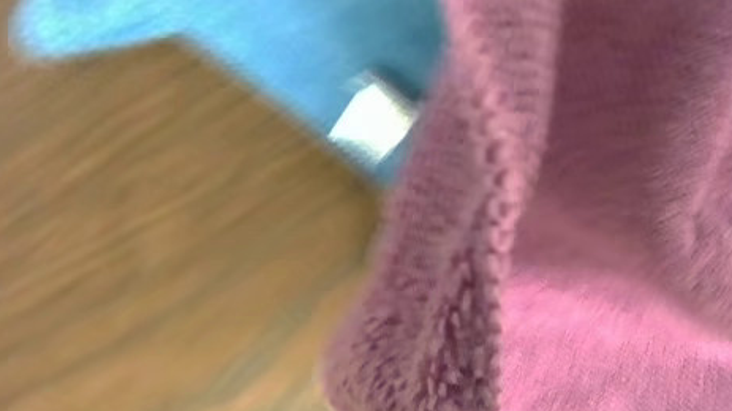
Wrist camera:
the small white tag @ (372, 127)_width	2 cm
